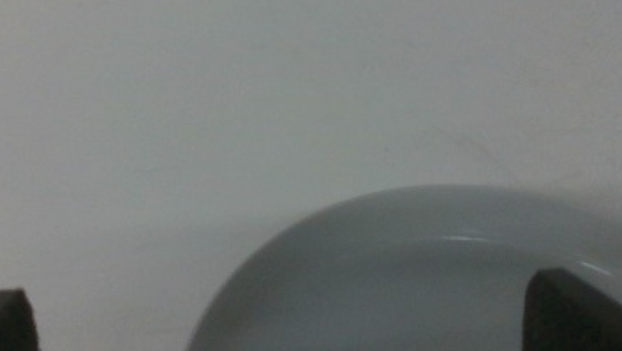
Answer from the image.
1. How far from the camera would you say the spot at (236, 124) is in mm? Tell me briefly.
Roughly 335 millimeters from the viewpoint.
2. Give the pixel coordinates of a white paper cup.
This photo doesn't show any white paper cup.
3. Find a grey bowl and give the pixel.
(473, 327)
